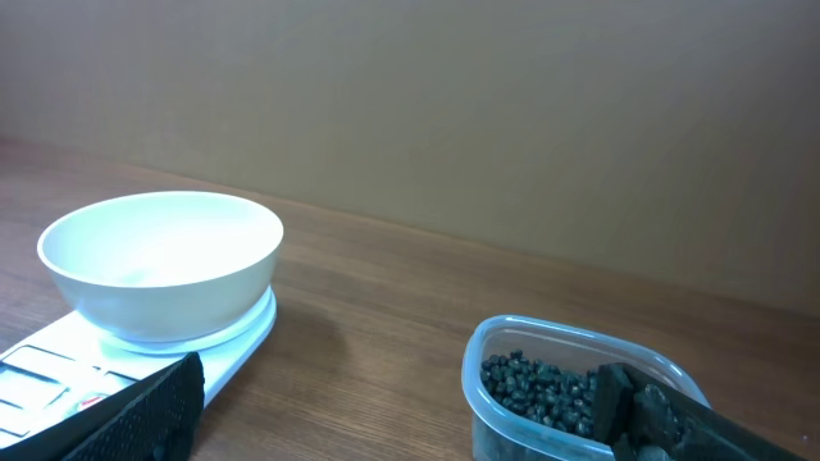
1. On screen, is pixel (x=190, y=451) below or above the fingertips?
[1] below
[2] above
[1] below
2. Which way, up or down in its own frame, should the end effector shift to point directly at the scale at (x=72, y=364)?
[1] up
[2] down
[2] down
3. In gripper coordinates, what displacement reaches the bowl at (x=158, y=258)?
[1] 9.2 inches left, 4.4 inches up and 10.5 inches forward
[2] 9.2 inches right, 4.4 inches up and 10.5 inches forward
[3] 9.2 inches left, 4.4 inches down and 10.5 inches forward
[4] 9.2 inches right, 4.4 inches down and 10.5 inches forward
[3] 9.2 inches left, 4.4 inches down and 10.5 inches forward
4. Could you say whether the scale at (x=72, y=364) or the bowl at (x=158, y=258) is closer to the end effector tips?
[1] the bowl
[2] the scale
[2] the scale
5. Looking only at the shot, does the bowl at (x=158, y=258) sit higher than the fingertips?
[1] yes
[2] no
[1] yes
